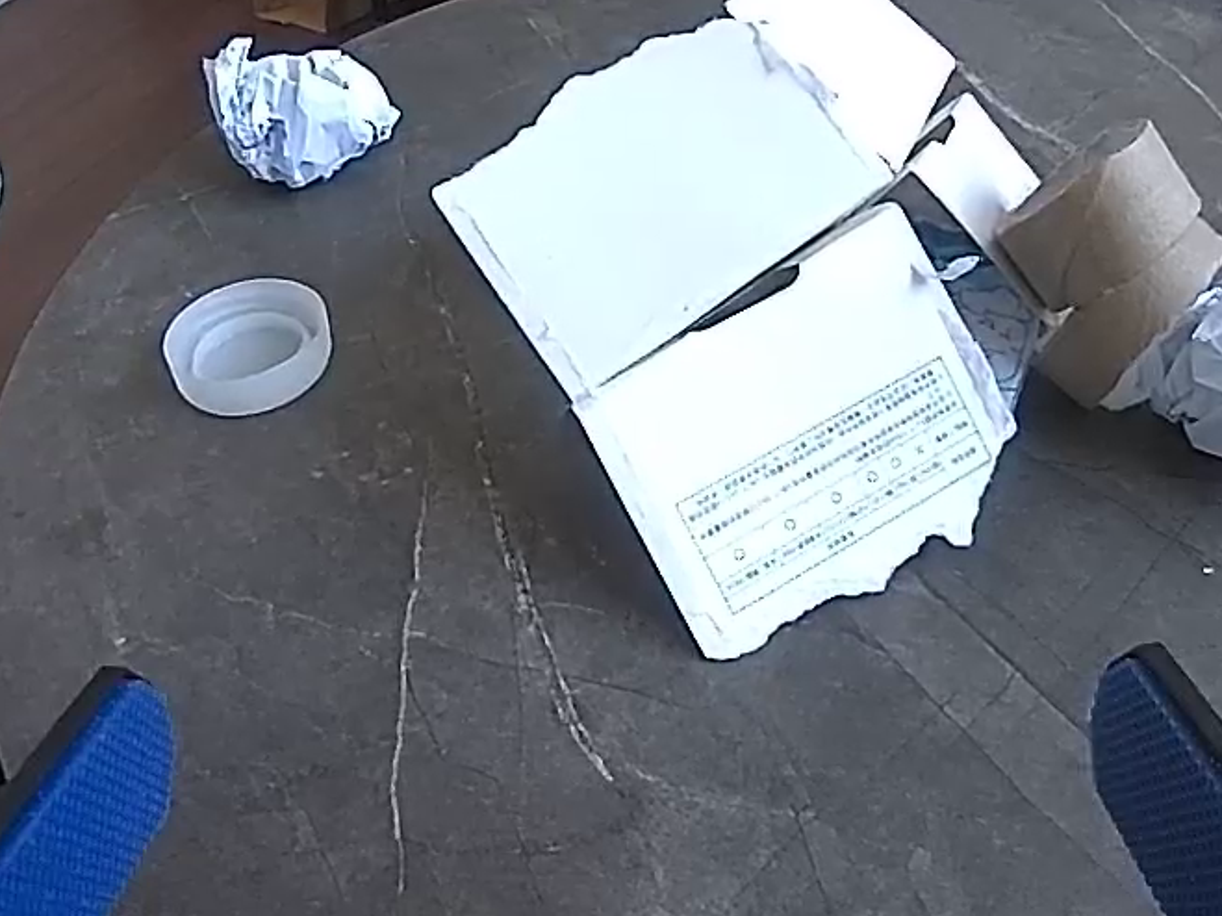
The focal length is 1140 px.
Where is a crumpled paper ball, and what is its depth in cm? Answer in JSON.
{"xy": [301, 110], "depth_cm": 31.3}
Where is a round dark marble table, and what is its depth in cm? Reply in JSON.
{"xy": [820, 866], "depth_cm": 16.6}
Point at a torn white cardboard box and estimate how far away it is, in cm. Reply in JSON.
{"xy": [746, 310], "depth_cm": 21.2}
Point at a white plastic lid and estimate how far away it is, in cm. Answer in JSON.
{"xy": [249, 347], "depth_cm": 26.8}
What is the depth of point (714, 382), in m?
0.207
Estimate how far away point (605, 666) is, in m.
0.198
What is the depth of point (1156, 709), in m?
0.095
